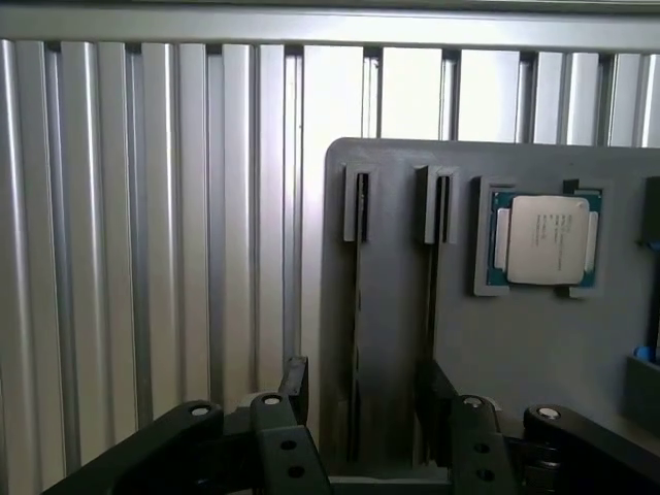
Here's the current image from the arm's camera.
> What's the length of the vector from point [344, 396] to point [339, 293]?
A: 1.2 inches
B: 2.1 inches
B
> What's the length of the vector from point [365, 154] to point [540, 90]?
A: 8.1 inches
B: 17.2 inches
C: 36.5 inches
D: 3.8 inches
D
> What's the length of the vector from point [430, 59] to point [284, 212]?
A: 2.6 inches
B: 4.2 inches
B
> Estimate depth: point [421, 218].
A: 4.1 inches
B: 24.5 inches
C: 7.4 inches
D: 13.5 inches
C
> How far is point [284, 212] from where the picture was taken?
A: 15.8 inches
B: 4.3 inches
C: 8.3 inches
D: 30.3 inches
C
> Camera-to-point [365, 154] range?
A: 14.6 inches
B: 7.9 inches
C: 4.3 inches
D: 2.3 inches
B
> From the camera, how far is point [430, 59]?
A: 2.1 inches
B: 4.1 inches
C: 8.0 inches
C
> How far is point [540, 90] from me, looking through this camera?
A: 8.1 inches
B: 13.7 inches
A
